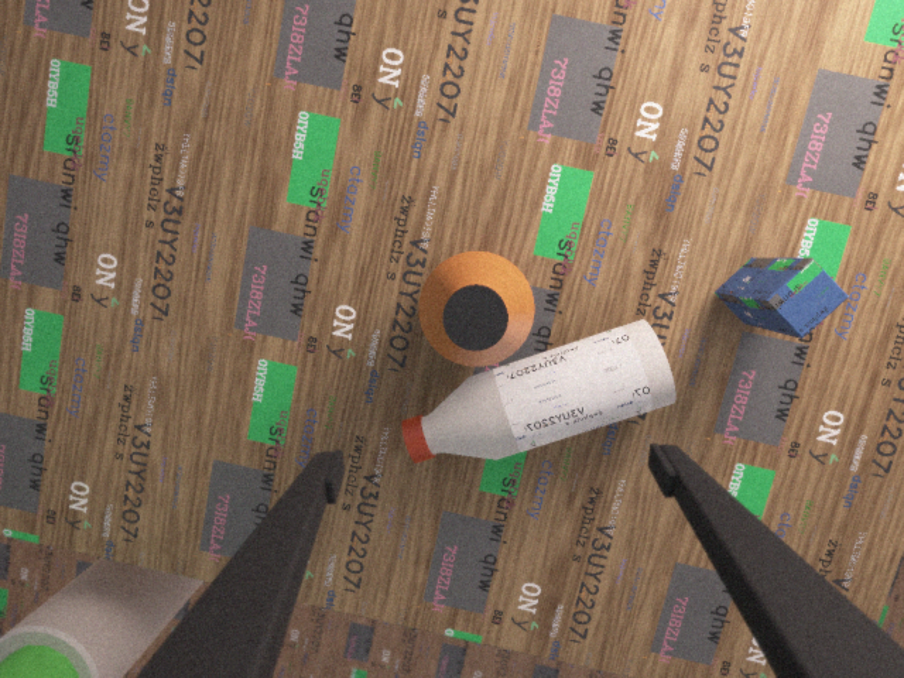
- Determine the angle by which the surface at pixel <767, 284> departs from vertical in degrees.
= 0
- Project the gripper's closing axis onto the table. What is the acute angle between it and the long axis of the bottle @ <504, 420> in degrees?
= 18
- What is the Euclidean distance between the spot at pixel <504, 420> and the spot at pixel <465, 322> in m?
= 0.11
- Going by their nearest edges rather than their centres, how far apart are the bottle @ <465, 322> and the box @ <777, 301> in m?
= 0.13
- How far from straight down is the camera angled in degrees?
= 9
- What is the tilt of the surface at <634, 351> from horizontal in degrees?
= 36
